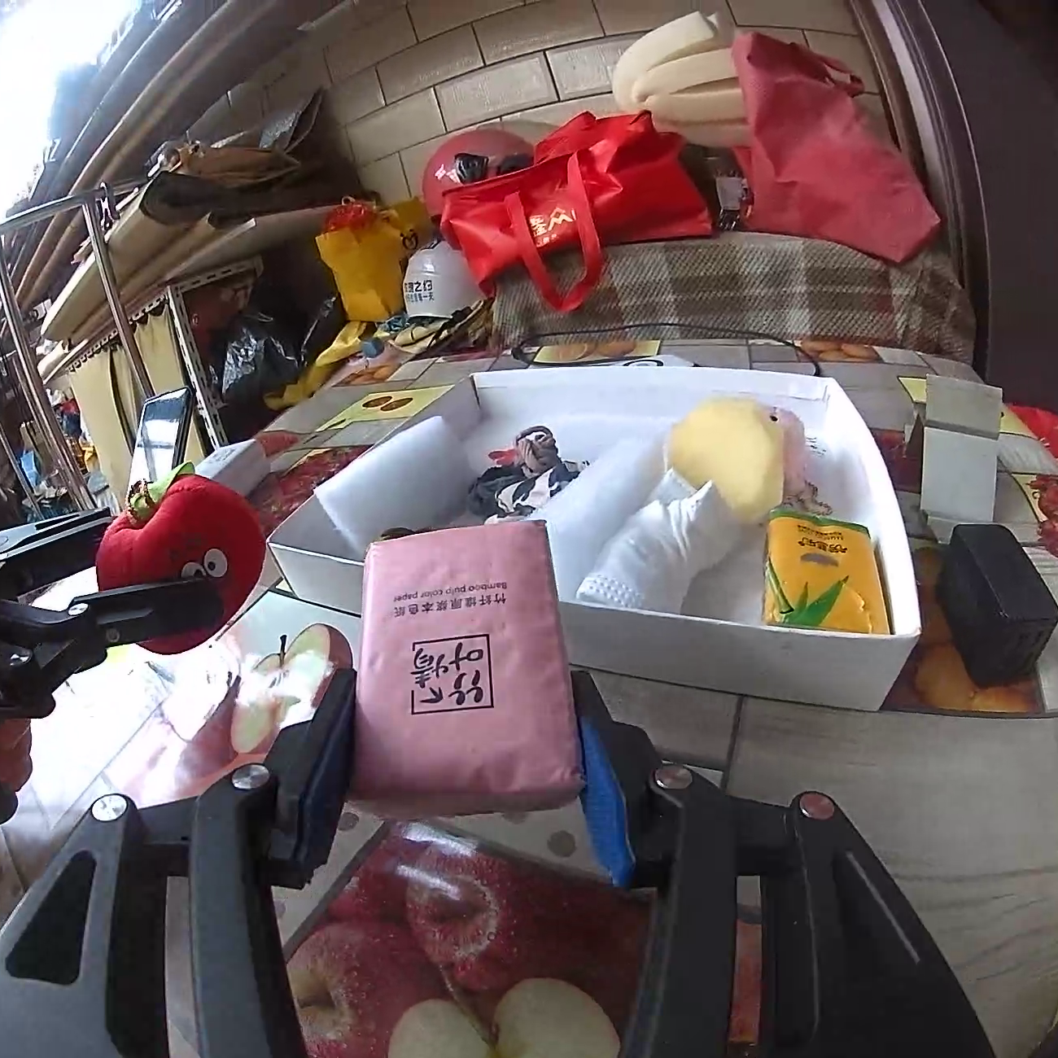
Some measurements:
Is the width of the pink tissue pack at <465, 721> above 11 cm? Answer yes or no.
No.
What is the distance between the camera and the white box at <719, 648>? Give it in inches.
5.9
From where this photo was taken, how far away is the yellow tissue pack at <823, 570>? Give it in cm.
15.7
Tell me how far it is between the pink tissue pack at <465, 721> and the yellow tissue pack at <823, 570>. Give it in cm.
15.2
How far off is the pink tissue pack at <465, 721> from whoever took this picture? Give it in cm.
9.8
